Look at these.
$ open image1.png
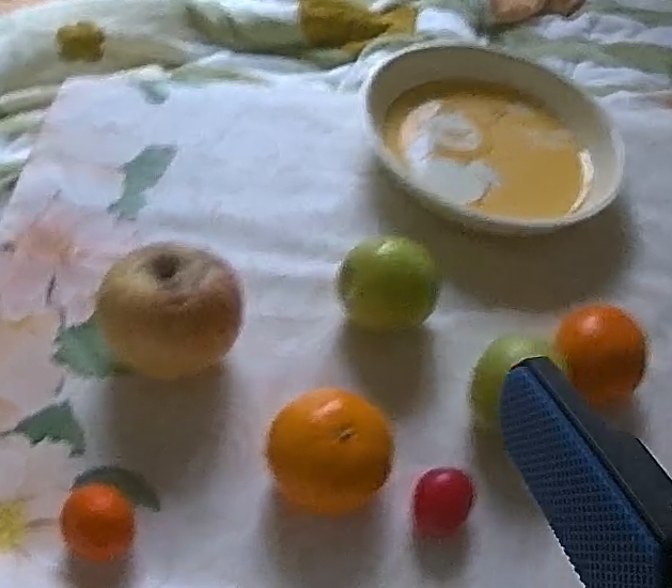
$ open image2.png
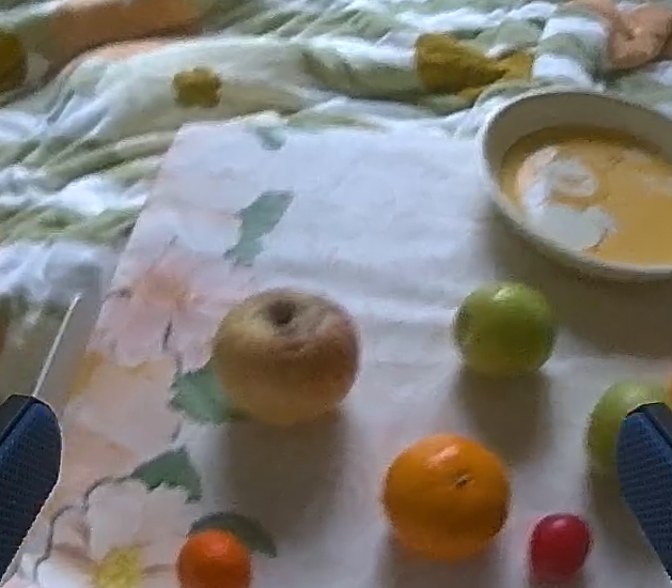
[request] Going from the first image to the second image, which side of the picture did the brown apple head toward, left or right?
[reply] right
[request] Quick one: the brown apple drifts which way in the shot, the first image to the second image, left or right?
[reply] right
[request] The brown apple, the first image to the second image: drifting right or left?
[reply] right
